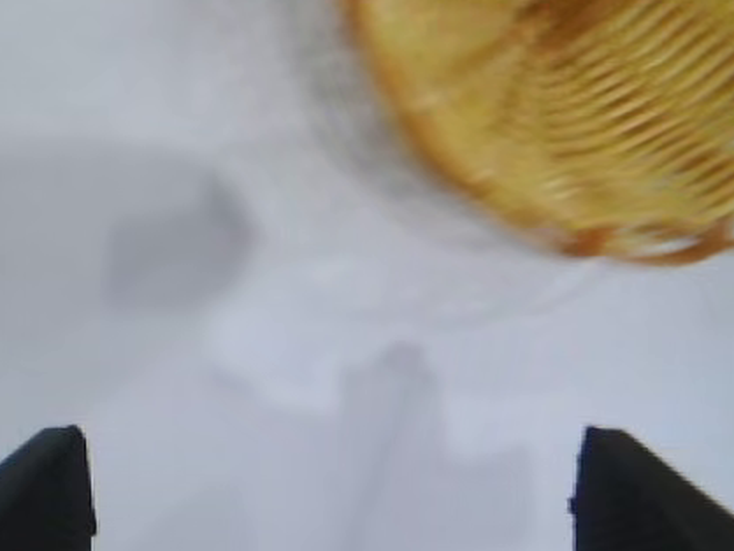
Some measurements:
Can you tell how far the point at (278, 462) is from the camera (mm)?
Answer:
Maybe 219 millimetres.
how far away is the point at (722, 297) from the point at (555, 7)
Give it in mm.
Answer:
roughly 88 millimetres
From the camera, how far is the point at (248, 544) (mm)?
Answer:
219 millimetres from the camera.
